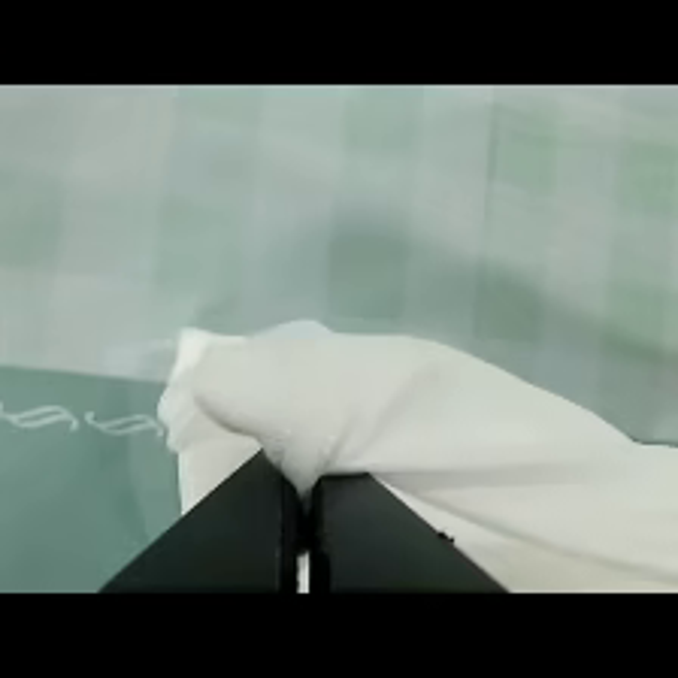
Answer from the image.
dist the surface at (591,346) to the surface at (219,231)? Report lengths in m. Approx. 0.204 m
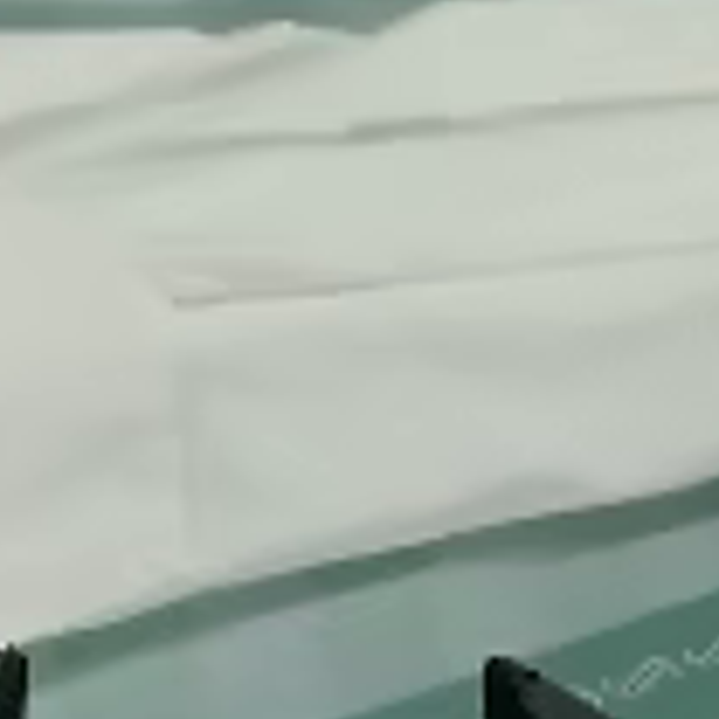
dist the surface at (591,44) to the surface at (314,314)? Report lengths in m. Approx. 0.140 m
